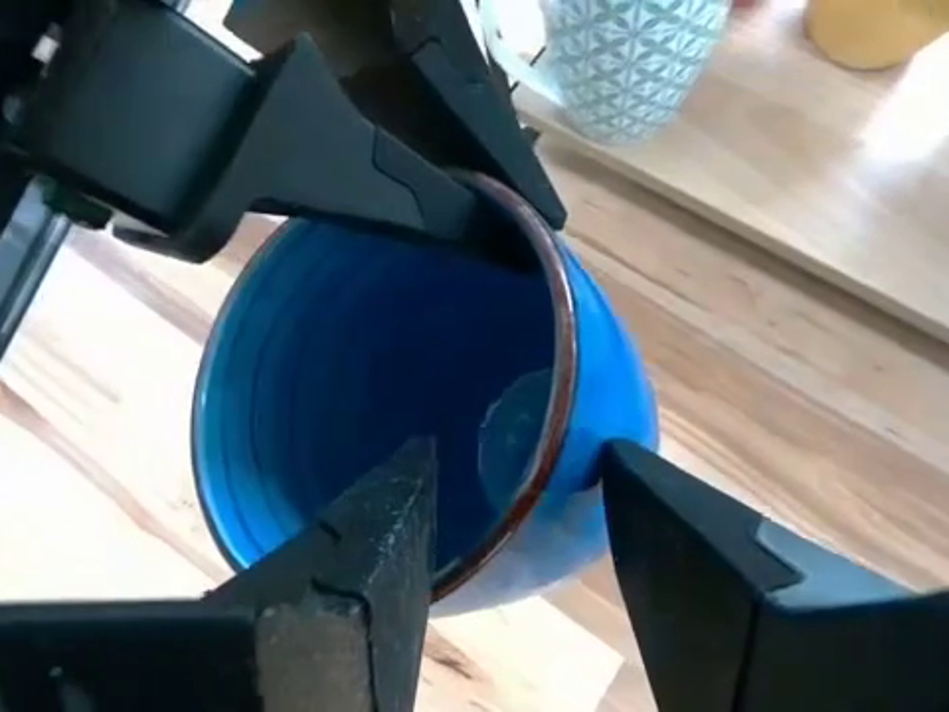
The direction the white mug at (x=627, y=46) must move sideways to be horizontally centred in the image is left.
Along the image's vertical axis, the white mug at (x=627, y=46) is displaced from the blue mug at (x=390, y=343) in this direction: up.
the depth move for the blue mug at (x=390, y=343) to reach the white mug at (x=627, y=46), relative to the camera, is farther
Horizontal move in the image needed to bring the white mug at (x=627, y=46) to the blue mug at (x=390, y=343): left.
